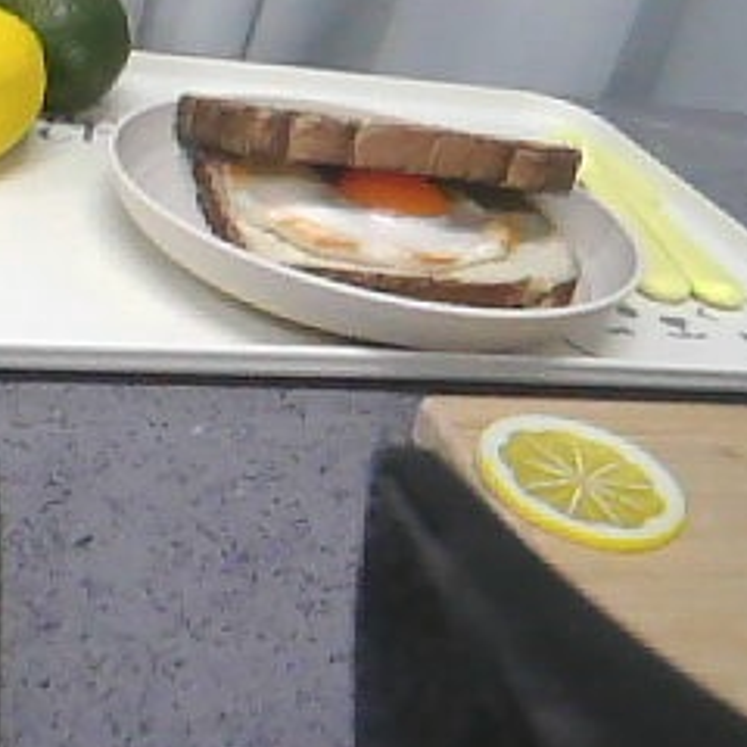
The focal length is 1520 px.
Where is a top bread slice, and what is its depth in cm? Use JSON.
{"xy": [238, 126], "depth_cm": 53.1}
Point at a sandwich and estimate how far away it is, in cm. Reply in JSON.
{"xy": [381, 203], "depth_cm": 54.0}
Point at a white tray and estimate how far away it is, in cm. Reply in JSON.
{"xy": [1, 266], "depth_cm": 51.3}
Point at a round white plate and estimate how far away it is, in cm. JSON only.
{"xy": [602, 247], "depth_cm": 56.1}
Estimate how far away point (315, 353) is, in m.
0.48
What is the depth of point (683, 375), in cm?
52.3
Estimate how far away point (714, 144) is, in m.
0.78
